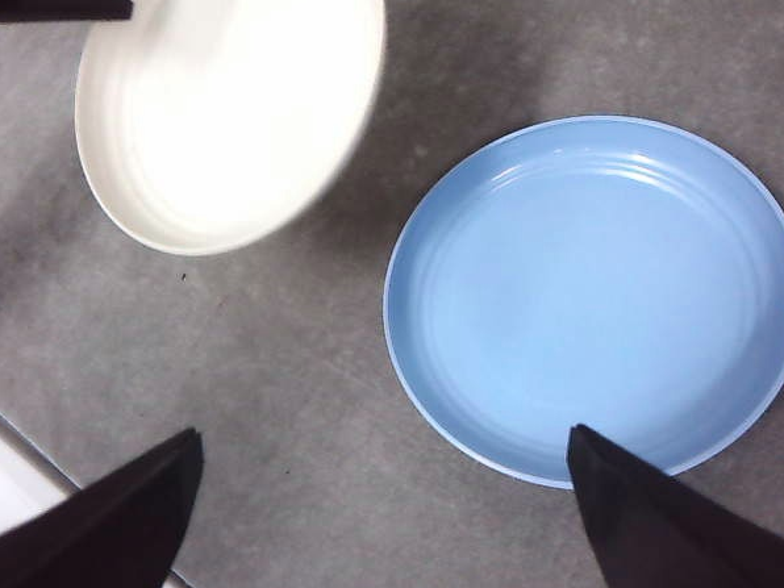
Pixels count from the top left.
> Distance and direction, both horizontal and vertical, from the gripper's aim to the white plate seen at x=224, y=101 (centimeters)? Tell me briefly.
Adjust 8.6cm to the left and 5.8cm up.
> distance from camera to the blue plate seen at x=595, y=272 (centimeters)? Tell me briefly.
31.8cm.
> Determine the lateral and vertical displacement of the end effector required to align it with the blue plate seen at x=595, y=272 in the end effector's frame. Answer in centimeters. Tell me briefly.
Go 11.2cm to the right and 2.8cm down.
